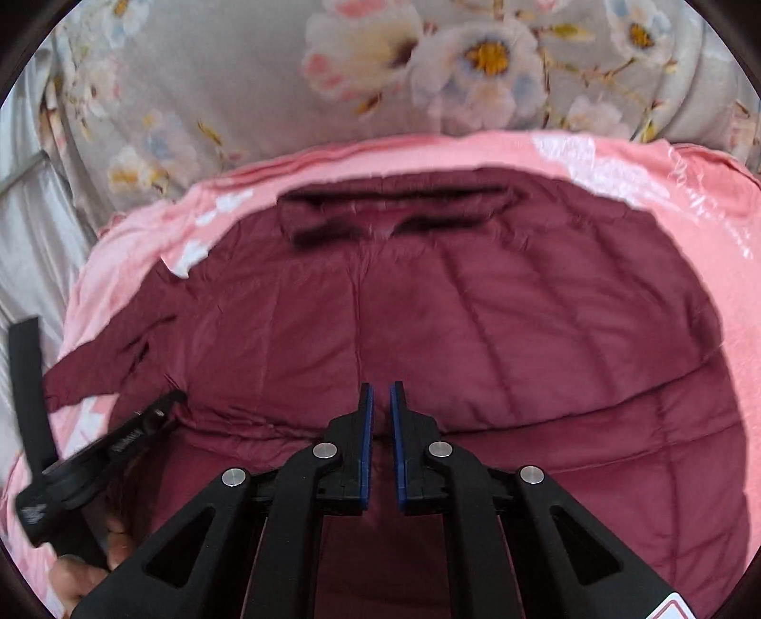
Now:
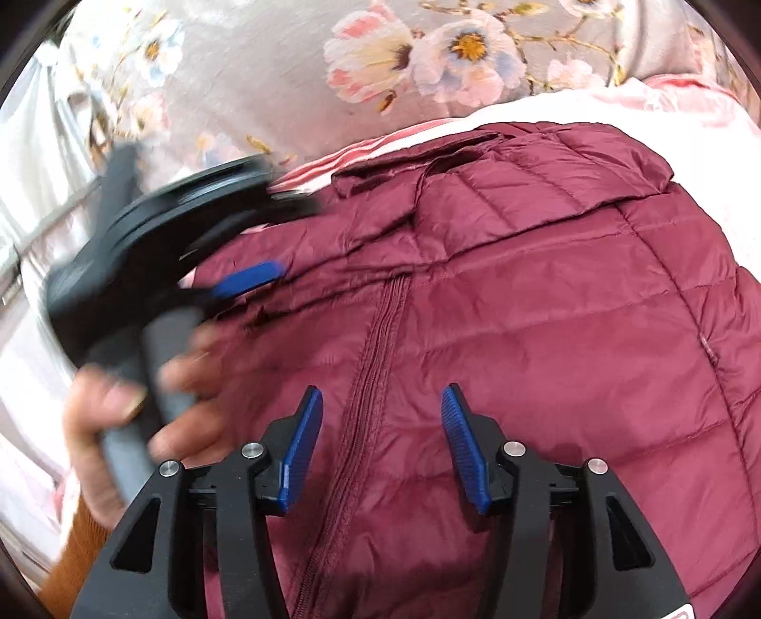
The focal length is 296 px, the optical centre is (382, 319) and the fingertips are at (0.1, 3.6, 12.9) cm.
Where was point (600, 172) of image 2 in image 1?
[645, 320]
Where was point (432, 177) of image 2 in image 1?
[405, 242]
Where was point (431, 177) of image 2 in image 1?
[403, 240]
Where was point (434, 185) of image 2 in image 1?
[406, 265]
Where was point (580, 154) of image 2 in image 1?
[624, 276]
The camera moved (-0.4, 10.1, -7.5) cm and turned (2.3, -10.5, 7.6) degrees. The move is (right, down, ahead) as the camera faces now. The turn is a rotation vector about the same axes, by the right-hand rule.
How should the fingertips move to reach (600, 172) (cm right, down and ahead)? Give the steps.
Match in image 1: (645, 320)
Lens distortion: noticeable, but triangulation still works here
With the camera's turn undone = (645, 320) rotated by (-2.3, 10.5, -7.6) degrees = (760, 287)
Parallax in x = 760 − 600 = 160 px
Pixels from centre = 760 − 382 = 378 px
Depth = (focal length × move right − pixels from centre × move ahead) / parallax = (296 × (-0.4) − 378 × (-7.5)) / 160 = (-118.4 − (-2835)) / 160 = 2716.6 / 160 = 17.0 cm
Right of the camera ≈ 18.0 cm
Down from the camera ≈ -12.1 cm
Offset = (right, down, depth) − fingertips = (18.0, -12.1, 17.0) − (0.1, 3.6, 12.9) = (17.9, -15.7, 4.1) cm
Between the fingers? no
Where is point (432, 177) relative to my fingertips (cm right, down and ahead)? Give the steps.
Match in image 1: (405, 242)
Lens distortion: too large to triangulate
Depth ≈ 28.9 cm
Right of the camera ≈ 5.4 cm
Down from the camera ≈ -15.2 cm
Offset = (right, down, depth) − fingertips = (5.4, -15.2, 28.9) − (0.1, 3.6, 12.9) = (5.3, -18.8, 16.0) cm
Between the fingers? no
